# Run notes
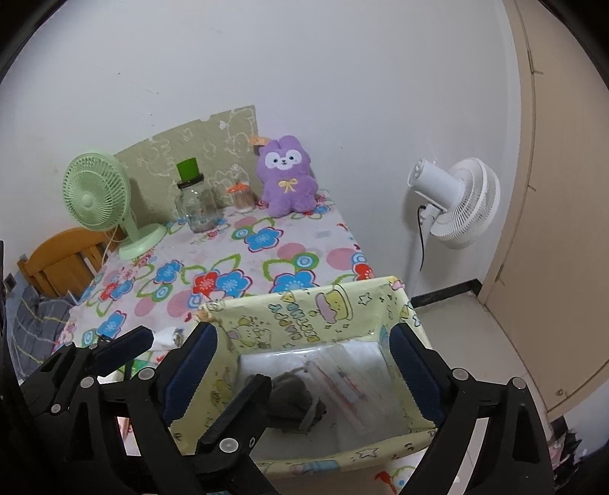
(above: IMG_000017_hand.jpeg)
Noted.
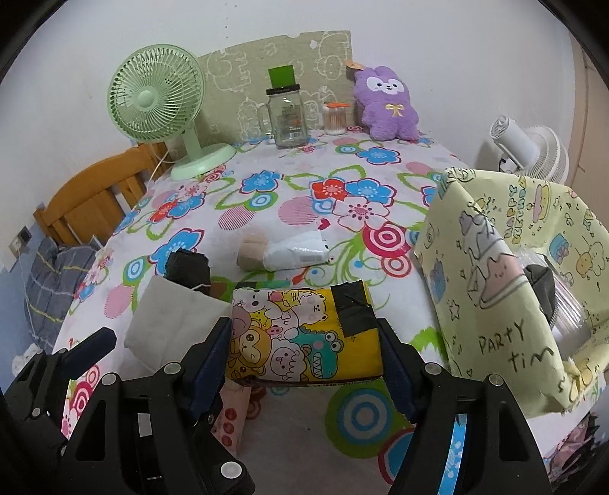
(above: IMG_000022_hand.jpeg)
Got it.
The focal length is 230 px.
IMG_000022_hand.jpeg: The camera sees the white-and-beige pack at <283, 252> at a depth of 8.5 inches.
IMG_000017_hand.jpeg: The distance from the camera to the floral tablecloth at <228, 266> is 16.8 inches.
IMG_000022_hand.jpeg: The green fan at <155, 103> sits 11.5 inches from the camera.
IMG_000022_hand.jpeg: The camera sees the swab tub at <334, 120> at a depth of 18.9 inches.
